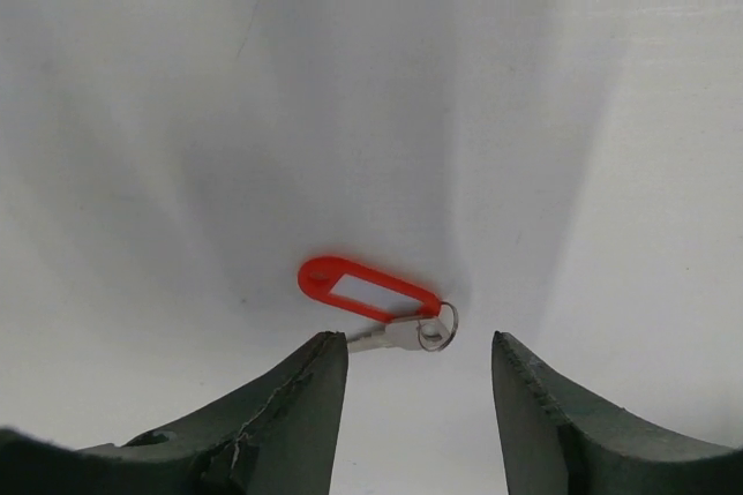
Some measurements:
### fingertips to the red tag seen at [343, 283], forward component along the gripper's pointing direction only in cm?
2.1 centimeters

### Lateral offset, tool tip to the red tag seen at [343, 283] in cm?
left by 2.4 centimeters

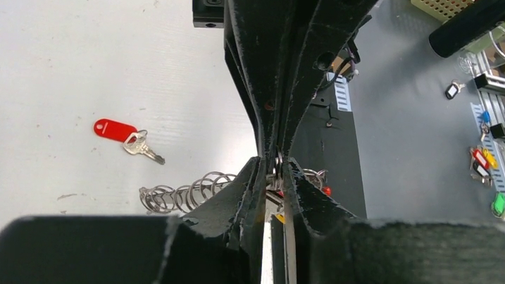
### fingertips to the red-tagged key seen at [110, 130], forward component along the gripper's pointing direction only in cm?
14.5 centimeters

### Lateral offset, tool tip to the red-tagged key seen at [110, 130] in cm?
left by 19.9 centimeters

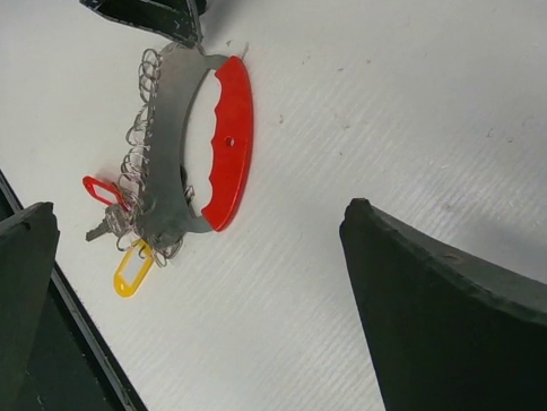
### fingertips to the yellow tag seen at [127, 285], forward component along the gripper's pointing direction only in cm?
7.4 centimeters

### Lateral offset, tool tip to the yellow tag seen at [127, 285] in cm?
left by 5.5 centimeters

